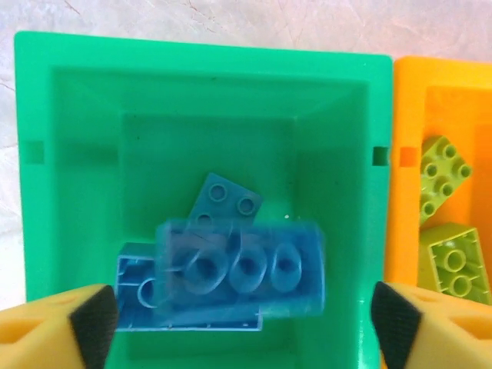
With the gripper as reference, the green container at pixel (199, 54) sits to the left.
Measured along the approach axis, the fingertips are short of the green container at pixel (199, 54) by 35 mm.
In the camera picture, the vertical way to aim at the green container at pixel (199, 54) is up.
